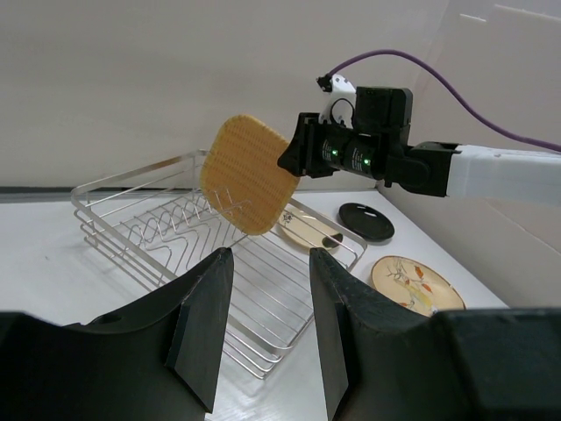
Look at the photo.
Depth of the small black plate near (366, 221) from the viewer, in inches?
34.4 inches
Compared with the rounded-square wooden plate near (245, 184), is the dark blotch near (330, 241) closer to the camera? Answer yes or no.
no
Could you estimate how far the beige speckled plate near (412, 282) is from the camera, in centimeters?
71.8 centimeters
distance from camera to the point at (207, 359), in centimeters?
10.0 centimeters
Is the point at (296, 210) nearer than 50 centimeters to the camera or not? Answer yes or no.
no
